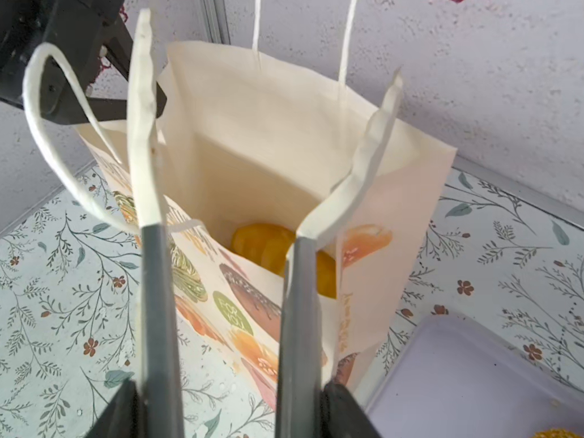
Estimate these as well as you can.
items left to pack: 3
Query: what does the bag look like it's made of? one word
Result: Paper
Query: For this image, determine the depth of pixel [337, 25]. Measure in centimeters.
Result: 55.0
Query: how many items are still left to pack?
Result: There are 3 items left to pack.
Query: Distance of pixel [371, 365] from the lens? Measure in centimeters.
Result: 39.5
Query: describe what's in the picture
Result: Pale gripper fingers are in front of an open, food-patterned bag with something yellow-orange inside, on a leafy floral surface beside a lilac tray.
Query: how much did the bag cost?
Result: can't tell from the photo
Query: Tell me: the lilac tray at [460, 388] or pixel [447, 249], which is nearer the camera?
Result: lilac tray at [460, 388]
